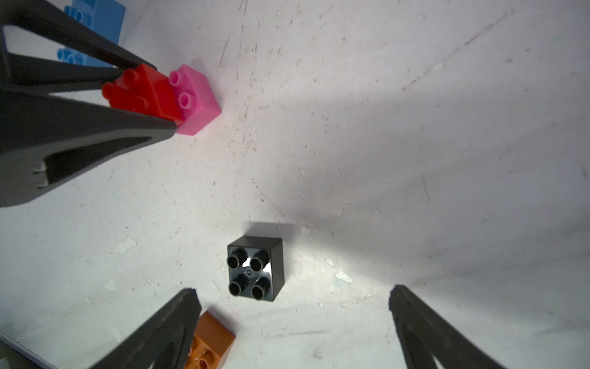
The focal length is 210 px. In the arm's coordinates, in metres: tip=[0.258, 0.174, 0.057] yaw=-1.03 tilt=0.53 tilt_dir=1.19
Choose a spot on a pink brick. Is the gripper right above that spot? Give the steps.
Pink brick: at (193, 93)
Going straight down, the gripper lands at: (315, 259)
Offset right in the image: about -0.076 m
Offset up in the image: about 0.101 m
Image right, in the arm's axes = (cos(yaw), sin(yaw)) = (cos(-1.03), sin(-1.03)) = (0.515, -0.857)
Image up, in the arm's axes = (-sin(yaw), cos(yaw)) = (0.857, 0.515)
Move = offset right * image right + offset up * image up = -0.076 * (0.515, -0.857) + 0.101 * (0.857, 0.515) = (0.047, 0.117) m
New position = tip + move = (0.258, 0.174) + (0.047, 0.117) = (0.305, 0.291) m
Distance to move = sqrt(0.047^2 + 0.117^2) = 0.126 m
Lined up (within 0.02 m)? 0.126 >= 0.02, so no
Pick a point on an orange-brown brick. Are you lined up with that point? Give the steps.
Orange-brown brick: at (214, 339)
Going straight down, the gripper lands at: (315, 259)
Offset right in the image: about -0.072 m
Offset up in the image: about -0.062 m
Image right, in the arm's axes = (cos(yaw), sin(yaw)) = (cos(-1.03), sin(-1.03)) = (0.515, -0.857)
Image up, in the arm's axes = (-sin(yaw), cos(yaw)) = (0.857, 0.515)
Move = offset right * image right + offset up * image up = -0.072 * (0.515, -0.857) + (-0.062) * (0.857, 0.515) = (-0.090, 0.030) m
New position = tip + move = (0.258, 0.174) + (-0.090, 0.030) = (0.168, 0.204) m
Distance to move = sqrt((-0.090)^2 + 0.030^2) = 0.095 m
Lined up (within 0.02 m)? 0.095 >= 0.02, so no
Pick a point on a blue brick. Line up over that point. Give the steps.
Blue brick: at (101, 14)
Going straight down, the gripper lands at: (315, 259)
Offset right in the image: about -0.170 m
Offset up in the image: about 0.169 m
Image right, in the arm's axes = (cos(yaw), sin(yaw)) = (cos(-1.03), sin(-1.03)) = (0.515, -0.857)
Image up, in the arm's axes = (-sin(yaw), cos(yaw)) = (0.857, 0.515)
Move = offset right * image right + offset up * image up = -0.170 * (0.515, -0.857) + 0.169 * (0.857, 0.515) = (0.057, 0.233) m
New position = tip + move = (0.258, 0.174) + (0.057, 0.233) = (0.315, 0.407) m
Distance to move = sqrt(0.057^2 + 0.233^2) = 0.240 m
Lined up to begin with (within 0.02 m)? 0.240 >= 0.02, so no
